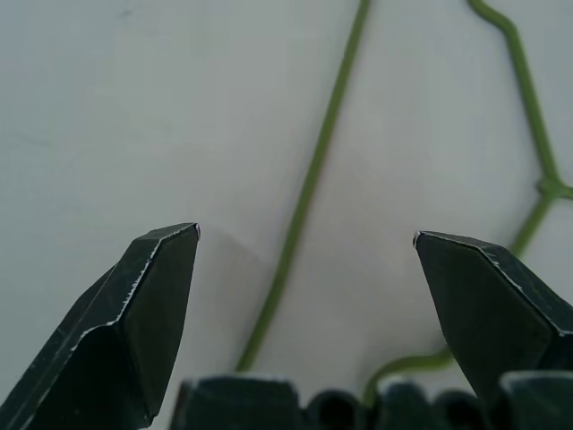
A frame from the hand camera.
How far off is pixel x=532, y=322 from whoever took this picture (m)? ~0.061 m.
Which is nearer to us in this shot, pixel x=231, y=253 or pixel x=166, y=241? Pixel x=166, y=241.
In three-dimensional space, how far apart are pixel x=231, y=253 and pixel x=185, y=241 (m)? ~0.041 m.
Pixel x=495, y=286 is how far from the camera (m)? ~0.068 m.
camera to pixel x=246, y=370 distance pls
[m] ~0.116 m.
